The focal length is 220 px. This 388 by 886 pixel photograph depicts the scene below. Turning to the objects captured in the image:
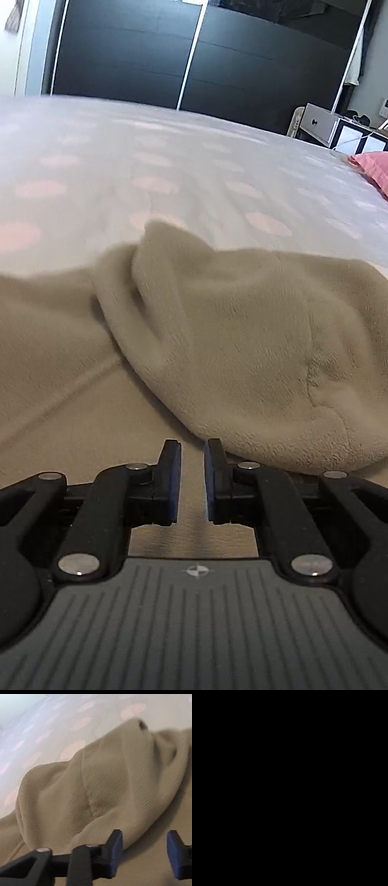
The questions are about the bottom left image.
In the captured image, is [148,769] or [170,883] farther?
[148,769]

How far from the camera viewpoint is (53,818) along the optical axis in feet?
1.043

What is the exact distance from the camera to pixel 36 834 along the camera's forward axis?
32.3 cm

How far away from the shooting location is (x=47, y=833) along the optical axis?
315 mm

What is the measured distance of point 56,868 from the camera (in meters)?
0.093

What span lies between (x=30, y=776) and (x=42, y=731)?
19.74 inches

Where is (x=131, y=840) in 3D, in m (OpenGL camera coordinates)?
(0.036, -0.054, -0.236)

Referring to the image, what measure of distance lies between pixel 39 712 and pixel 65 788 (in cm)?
99.2

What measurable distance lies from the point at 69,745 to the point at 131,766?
36.0cm

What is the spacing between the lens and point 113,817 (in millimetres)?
265

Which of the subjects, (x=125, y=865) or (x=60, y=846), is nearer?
(x=125, y=865)

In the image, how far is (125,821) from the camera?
0.247 m

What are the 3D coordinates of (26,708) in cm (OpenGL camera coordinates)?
(-85.3, 93.1, -249.1)

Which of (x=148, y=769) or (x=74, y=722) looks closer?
(x=148, y=769)

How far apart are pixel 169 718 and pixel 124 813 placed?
0.886 feet

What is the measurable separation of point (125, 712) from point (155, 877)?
46.1 centimetres

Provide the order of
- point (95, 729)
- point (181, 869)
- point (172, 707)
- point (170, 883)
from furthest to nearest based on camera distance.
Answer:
1. point (95, 729)
2. point (172, 707)
3. point (170, 883)
4. point (181, 869)

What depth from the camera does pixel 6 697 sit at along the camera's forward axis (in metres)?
2.411

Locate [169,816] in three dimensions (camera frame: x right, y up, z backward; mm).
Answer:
(83, -30, -249)

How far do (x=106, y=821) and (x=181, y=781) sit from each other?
0.328 ft

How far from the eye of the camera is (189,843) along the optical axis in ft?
0.690

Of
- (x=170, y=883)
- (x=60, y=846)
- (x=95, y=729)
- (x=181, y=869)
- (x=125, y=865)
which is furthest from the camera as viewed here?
(x=95, y=729)

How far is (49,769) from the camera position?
400 millimetres
